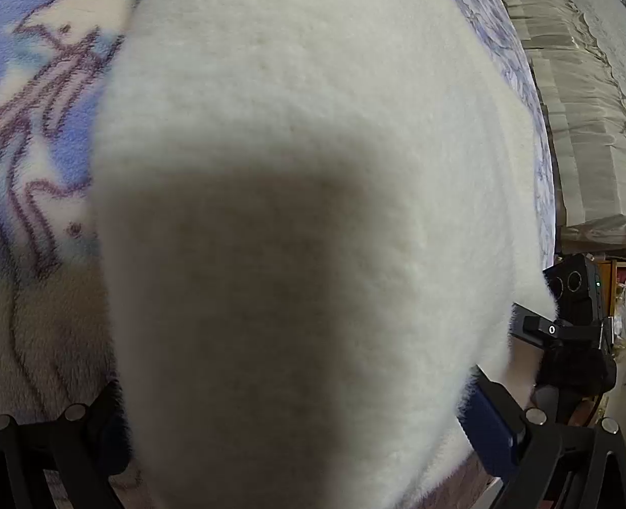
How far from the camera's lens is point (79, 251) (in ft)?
0.240

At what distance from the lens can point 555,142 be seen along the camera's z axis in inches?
30.04

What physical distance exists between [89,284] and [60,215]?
0.075ft

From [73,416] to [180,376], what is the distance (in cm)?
4.2

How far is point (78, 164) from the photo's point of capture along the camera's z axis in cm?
7.0

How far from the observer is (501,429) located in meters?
0.063

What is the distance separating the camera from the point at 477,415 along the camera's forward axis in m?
0.077

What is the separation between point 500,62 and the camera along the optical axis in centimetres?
28.3

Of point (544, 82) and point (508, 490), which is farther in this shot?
point (544, 82)

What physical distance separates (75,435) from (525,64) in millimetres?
657

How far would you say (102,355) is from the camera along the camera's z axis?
0.079m

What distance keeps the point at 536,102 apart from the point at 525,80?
1.90 inches

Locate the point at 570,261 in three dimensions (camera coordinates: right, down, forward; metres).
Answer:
(0.254, 0.006, 0.230)

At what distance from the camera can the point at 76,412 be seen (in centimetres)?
6.0

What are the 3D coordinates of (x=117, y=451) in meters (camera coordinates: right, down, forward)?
(-0.053, 0.054, 0.060)

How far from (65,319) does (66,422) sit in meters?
0.031

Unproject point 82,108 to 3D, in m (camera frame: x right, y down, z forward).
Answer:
(-0.070, -0.045, 0.068)

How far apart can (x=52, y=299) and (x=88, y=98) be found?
0.204 ft

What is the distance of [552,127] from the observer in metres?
0.754
